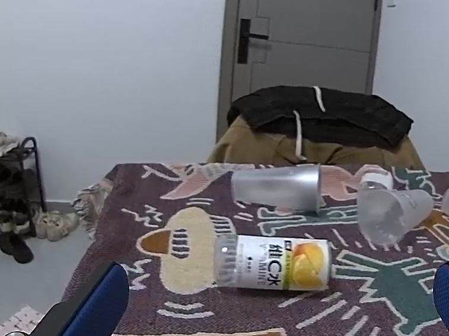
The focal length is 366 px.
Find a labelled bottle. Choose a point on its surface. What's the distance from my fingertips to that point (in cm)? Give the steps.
Where the fingertips would meet: at (277, 250), depth ≈ 13.1 cm
Labelled bottle: at (273, 263), depth ≈ 38.9 cm
Forward = object depth - fingertip depth = 38.9 - 13.1 = 25.8 cm
Right of the fingertips ≈ -0.6 cm
Down from the fingertips ≈ 8.4 cm
Straight-line distance = √(forward² + right² + down²) = √(25.8² + (-0.6)² + 8.4²) = 27.1 cm
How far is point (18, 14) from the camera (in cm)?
147.1
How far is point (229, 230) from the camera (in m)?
0.548
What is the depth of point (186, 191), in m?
0.654
